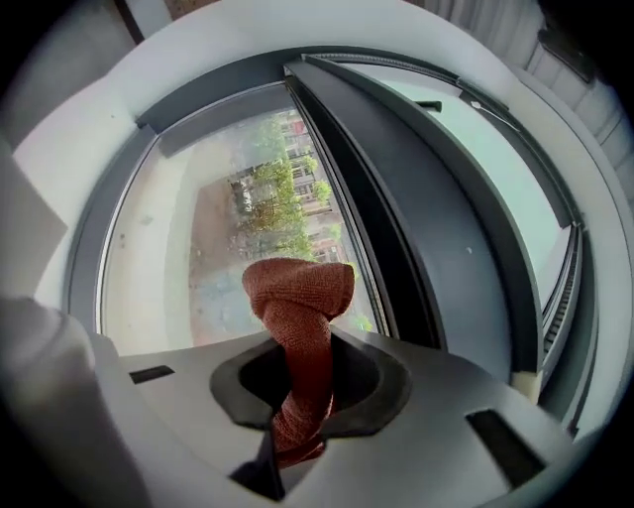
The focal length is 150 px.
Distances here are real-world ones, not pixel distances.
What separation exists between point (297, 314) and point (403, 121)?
20.2 cm

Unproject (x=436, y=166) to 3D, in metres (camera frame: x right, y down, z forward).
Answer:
(0.100, -0.069, 0.094)

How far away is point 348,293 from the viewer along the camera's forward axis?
8.3cm

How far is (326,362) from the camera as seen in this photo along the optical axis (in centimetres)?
7.7

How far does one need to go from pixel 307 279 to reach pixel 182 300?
2.541 ft

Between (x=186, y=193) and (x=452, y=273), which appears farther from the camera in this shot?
(x=186, y=193)

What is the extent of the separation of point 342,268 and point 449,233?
0.075 metres

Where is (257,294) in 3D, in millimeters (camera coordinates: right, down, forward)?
(-35, 26, 84)

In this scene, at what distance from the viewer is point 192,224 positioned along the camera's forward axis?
68.9 cm

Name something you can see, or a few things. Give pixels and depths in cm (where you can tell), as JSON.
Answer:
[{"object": "rust-red cloth", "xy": [298, 295], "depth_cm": 8.1}, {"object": "dark frame post", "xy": [396, 229]}]

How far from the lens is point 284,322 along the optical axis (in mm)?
77

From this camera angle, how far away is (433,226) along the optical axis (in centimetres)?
8.2

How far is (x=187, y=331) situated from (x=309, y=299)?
777 mm

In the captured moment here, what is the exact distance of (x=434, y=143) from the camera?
0.095m

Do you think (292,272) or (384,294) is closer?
(292,272)

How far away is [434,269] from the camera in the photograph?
2.88 inches

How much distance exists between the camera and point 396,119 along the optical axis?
0.118m

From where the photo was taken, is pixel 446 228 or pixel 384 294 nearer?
pixel 446 228
